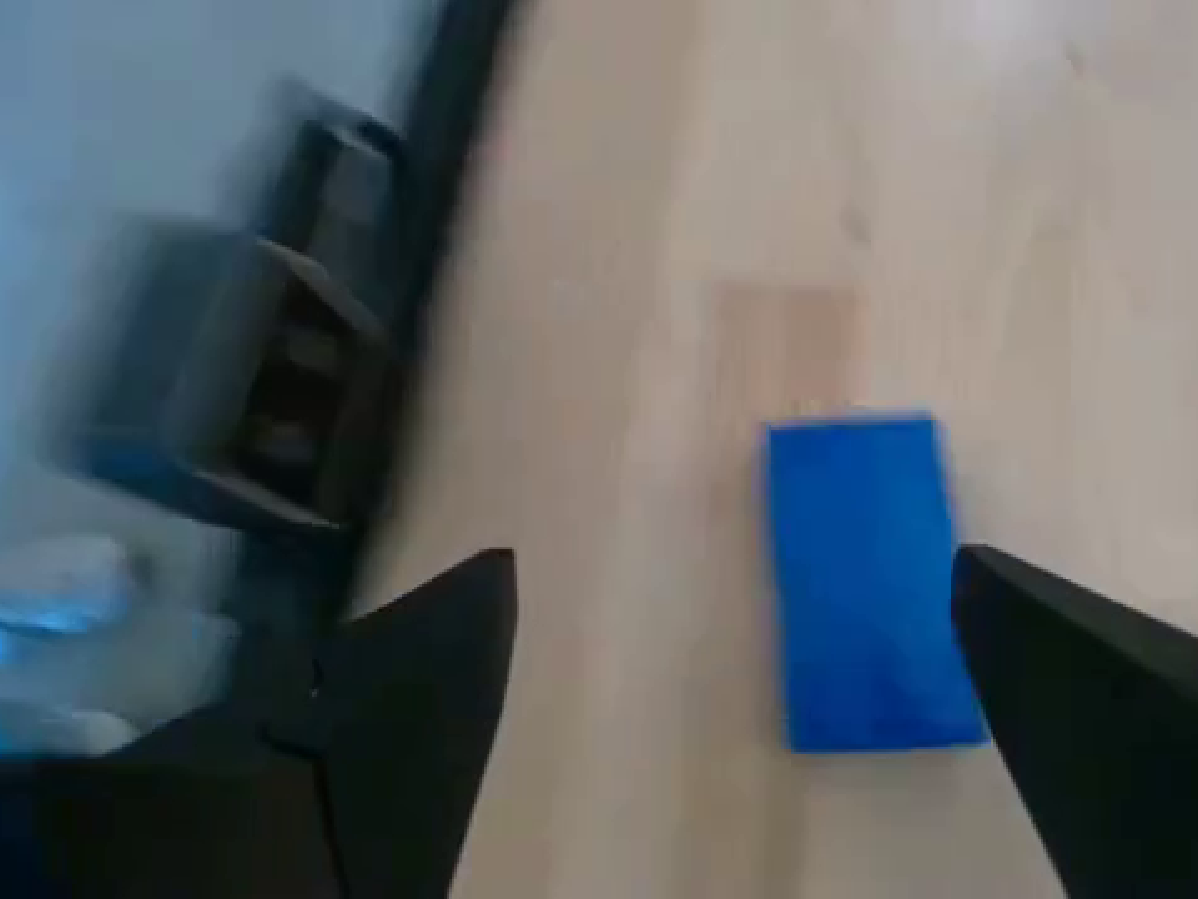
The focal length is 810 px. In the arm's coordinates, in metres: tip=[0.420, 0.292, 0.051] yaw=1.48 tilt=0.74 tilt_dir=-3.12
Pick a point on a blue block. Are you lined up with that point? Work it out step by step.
Blue block: pixel (874, 580)
Where the gripper would land if it went straight down: (749, 645)
Error right in the image: about 0.023 m
Error up in the image: about 0.009 m
Image right, in the arm's axes = (cos(yaw), sin(yaw)) = (cos(1.48), sin(1.48)) = (0.091, 0.996)
Image up, in the arm's axes = (-sin(yaw), cos(yaw)) = (-0.996, 0.091)
Move = error right * image right + error up * image up = 0.023 * (0.091, 0.996) + 0.009 * (-0.996, 0.091) = (-0.007, 0.024) m
New position = tip + move = (0.420, 0.292) + (-0.007, 0.024) = (0.413, 0.316) m
Length of the move = sqrt((-0.007)^2 + 0.024^2) = 0.025 m
Lined up (within 0.02 m)? 0.025 >= 0.02, so no
